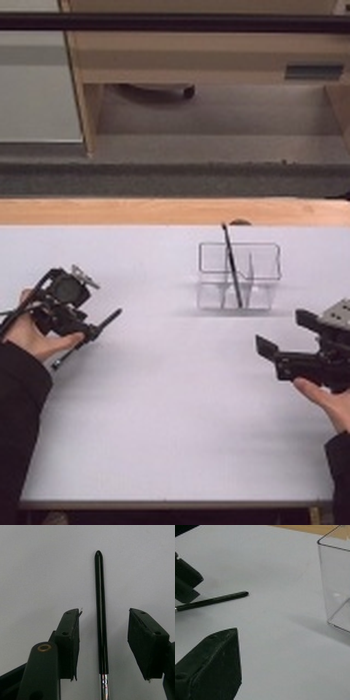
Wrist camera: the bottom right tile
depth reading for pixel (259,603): 13.7 inches
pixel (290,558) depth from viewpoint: 16.7 inches
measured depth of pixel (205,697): 2.9 inches
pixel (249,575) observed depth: 16.3 inches
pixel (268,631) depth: 11.8 inches
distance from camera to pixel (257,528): 22.0 inches
